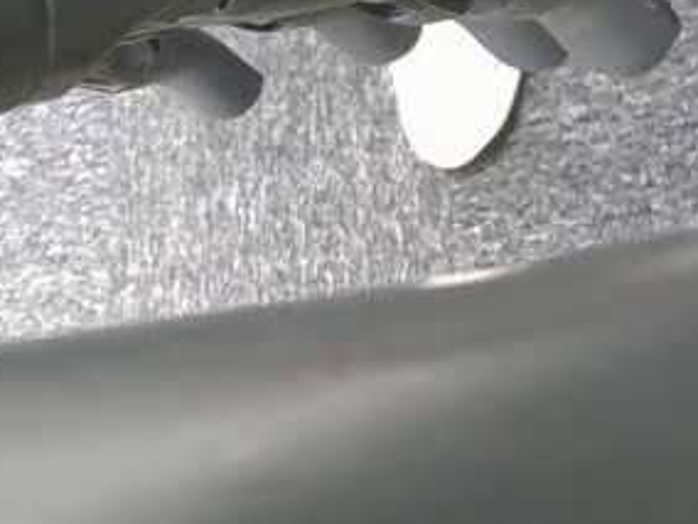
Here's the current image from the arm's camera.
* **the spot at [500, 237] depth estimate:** 25.1 inches.
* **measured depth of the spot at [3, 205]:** 41.9 inches.
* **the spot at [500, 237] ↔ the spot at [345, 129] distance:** 6.1 inches.
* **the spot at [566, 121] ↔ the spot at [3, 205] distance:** 25.7 inches.
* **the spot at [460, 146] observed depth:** 25.8 inches.
